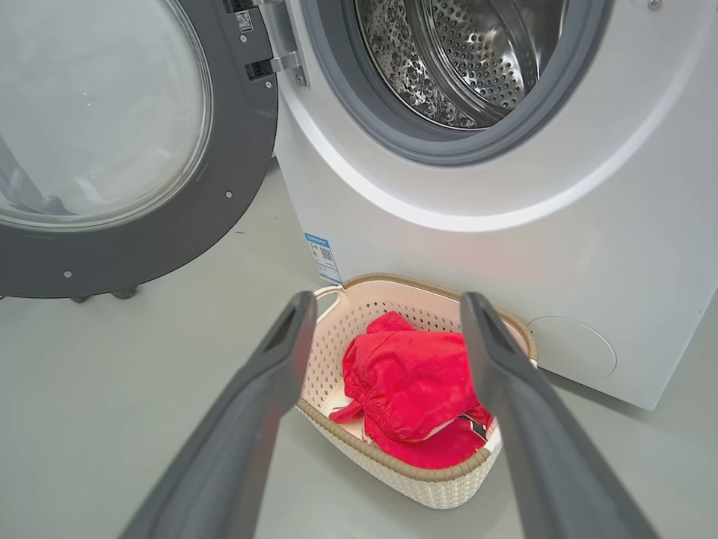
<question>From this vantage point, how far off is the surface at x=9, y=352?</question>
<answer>About 798 mm</answer>
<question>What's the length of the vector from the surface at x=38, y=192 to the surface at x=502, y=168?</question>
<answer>About 460 mm</answer>
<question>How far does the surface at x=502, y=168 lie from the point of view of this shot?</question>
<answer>About 386 mm</answer>
